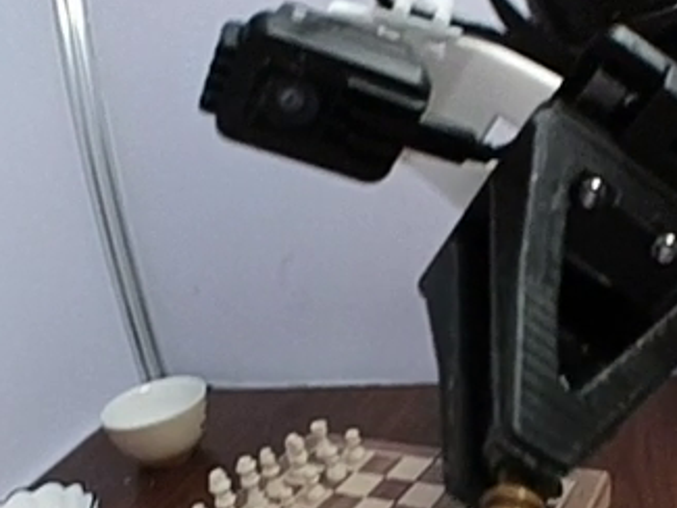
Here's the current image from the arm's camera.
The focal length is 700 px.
### Estimate the distance between the camera and the spot at 525,392.
about 11.5 centimetres

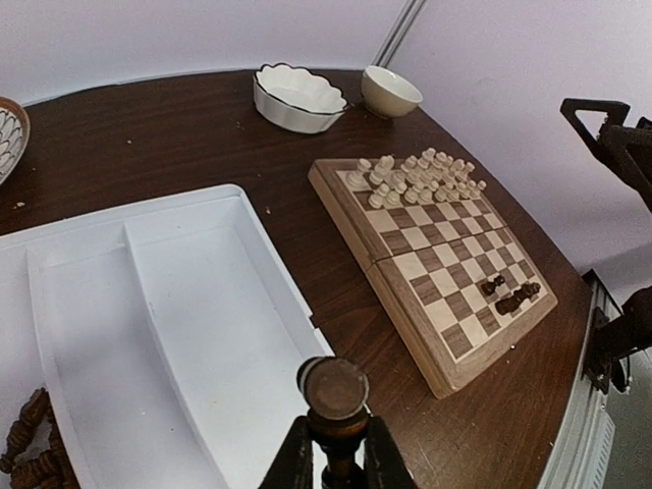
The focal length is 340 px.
### Estimate the distance between the camera and the spot at 85,405.
about 16.9 centimetres

